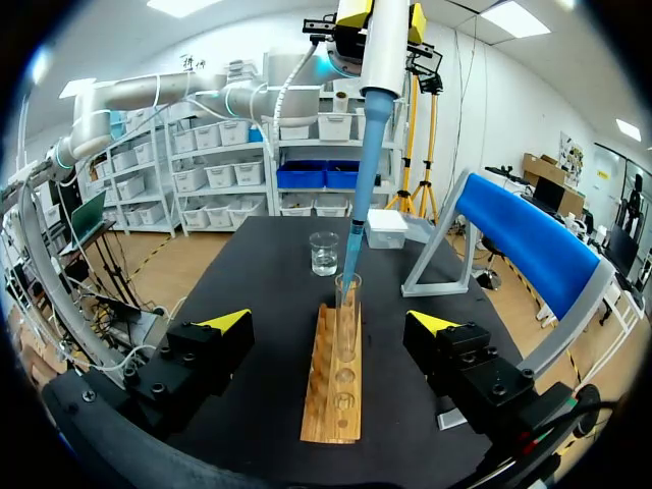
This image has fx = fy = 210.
### Now find how far the surface at [475, 304] is from the surface at [295, 157]. In m, please.
Somewhere around 2.28 meters.

### Need depth of the surface at [241, 201] from the camera. In m, please.
Estimated at 2.15 meters.

### Give me the range from the camera to the surface at [470, 113]. In m, please.
1.86 meters, roughly.

### Out of the surface at [426, 254] and the surface at [252, 218], which one is the farther away?
It would be the surface at [252, 218].

### The surface at [184, 287] or the surface at [295, 157], farther from camera?
The surface at [295, 157] is further.

### Compute the depth of the surface at [475, 304] in camera coordinates. In m, please.
0.38 meters, roughly.

